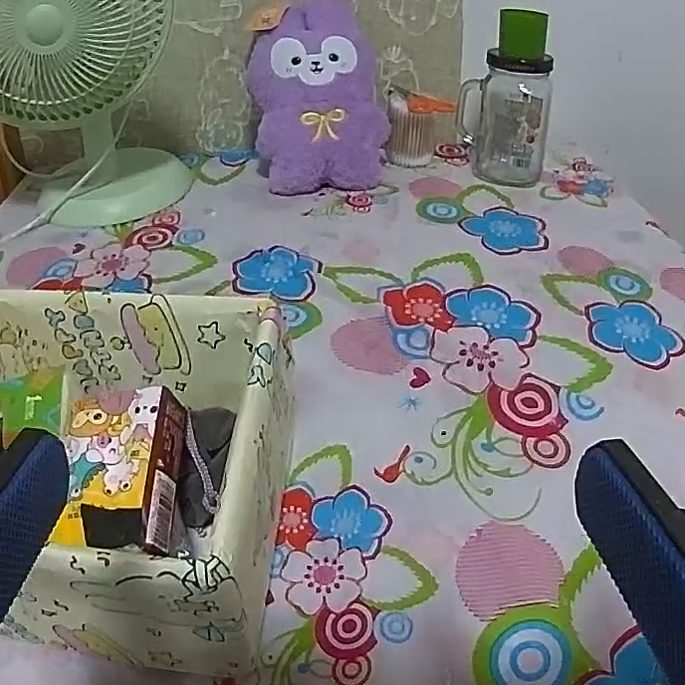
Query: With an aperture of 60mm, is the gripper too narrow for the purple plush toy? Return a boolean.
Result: True
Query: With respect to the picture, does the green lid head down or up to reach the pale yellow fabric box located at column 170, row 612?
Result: Down
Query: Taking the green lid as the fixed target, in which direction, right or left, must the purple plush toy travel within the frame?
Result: Right
